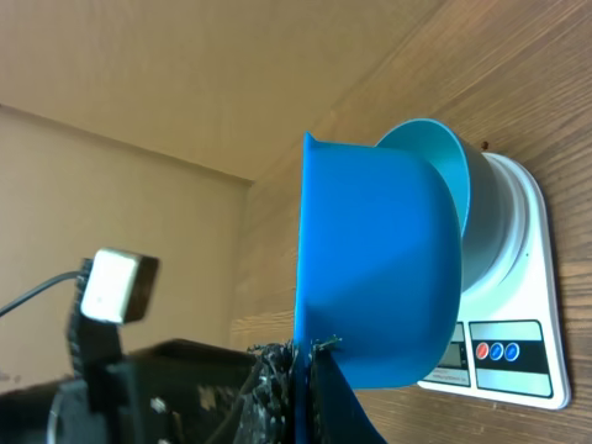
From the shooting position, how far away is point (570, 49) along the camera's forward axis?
0.334m

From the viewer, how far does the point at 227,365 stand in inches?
8.94

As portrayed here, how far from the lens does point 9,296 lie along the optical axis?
0.809 meters

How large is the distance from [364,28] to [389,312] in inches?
22.31

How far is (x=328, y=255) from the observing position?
0.100 m

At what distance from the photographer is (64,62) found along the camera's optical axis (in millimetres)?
696

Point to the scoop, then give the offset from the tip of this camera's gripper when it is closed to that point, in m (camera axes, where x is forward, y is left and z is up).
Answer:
(379, 271), offset (0.006, -0.018, 0.022)

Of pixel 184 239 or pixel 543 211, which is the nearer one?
pixel 543 211

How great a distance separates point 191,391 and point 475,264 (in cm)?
21.4

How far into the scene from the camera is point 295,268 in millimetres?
741

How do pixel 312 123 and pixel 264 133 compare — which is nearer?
pixel 312 123

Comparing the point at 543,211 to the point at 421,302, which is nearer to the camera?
the point at 421,302

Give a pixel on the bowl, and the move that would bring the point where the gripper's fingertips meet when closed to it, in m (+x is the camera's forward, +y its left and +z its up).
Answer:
(447, 156), offset (0.260, -0.133, 0.094)

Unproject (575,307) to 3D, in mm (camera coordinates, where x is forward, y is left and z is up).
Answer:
(289, -207, -64)

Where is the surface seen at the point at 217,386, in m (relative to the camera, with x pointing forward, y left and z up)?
(0.216, 0.042, -0.088)

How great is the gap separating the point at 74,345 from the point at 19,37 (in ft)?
2.126

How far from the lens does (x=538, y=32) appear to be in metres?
0.367

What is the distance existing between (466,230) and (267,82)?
1.716 feet

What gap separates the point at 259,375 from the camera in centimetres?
7.7
